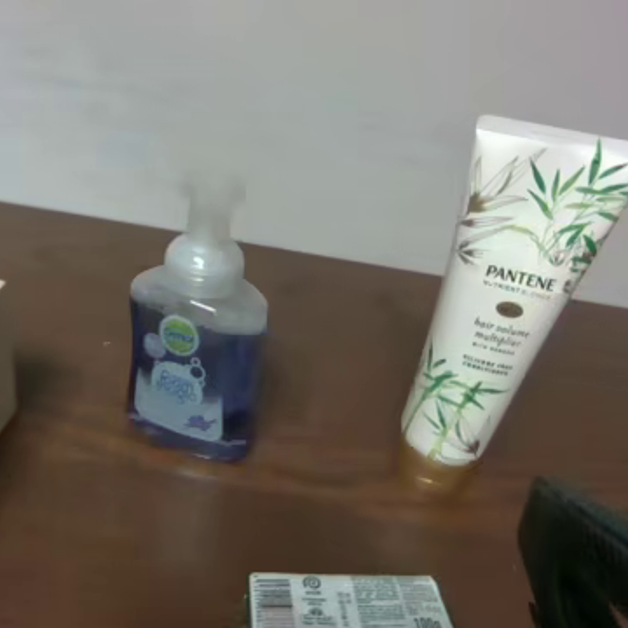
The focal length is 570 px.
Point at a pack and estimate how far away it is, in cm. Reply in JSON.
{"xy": [348, 600], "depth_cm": 24.2}
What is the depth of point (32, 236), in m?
0.564
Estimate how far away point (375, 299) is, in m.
0.542
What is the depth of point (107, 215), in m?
0.626
